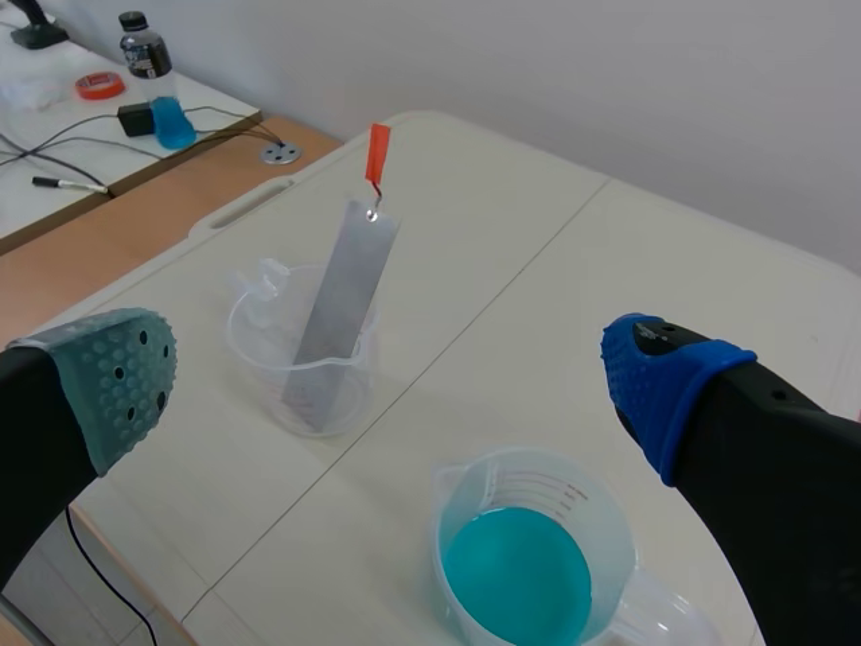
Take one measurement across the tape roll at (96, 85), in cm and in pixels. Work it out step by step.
Physical size ≈ 9.3 cm
Edge pixels: (76, 94), (121, 79)
Size in pixels = √((121 − 76)² + (94 − 79)²) = 47 px
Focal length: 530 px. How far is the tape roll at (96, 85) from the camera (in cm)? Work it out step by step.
Distance = focal length × physical size / size in pixels = 530 × 9.3 / 47 = 104.9 cm
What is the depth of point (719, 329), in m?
0.433
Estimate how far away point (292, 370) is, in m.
0.289
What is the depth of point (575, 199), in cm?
54.4
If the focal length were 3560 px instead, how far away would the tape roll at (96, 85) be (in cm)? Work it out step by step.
Distance = focal length × physical size / size in pixels = 3560 × 9.3 / 47 = 704.4 cm
